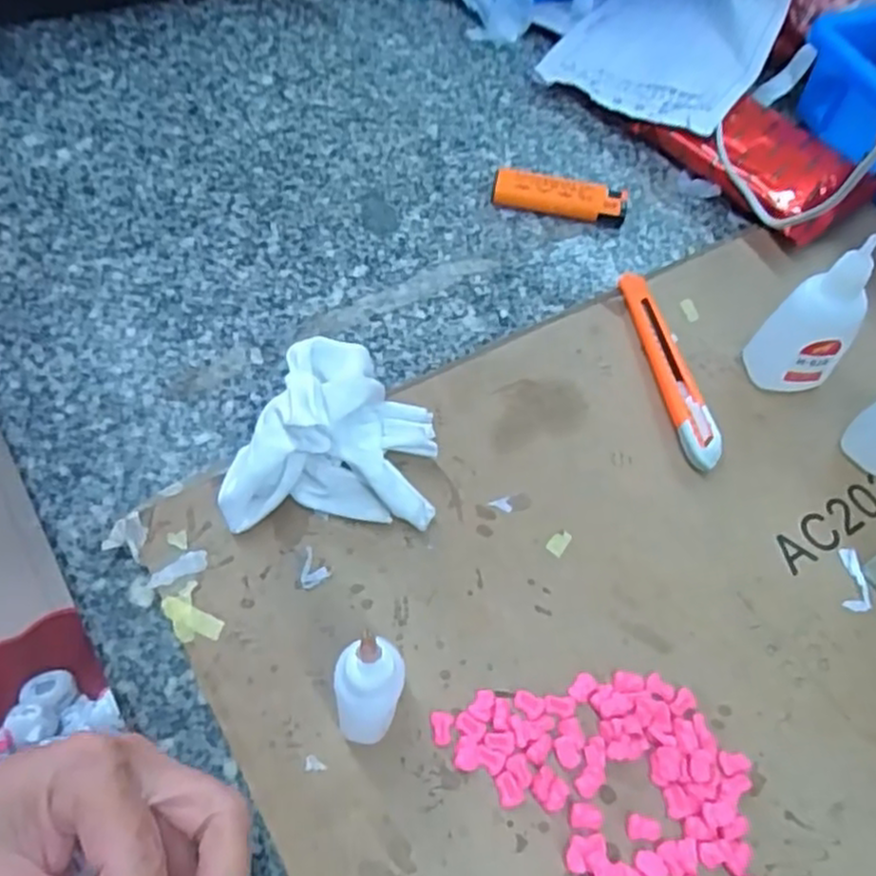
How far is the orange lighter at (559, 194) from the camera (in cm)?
45.3
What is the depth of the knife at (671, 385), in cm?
38.7
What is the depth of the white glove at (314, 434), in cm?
32.9
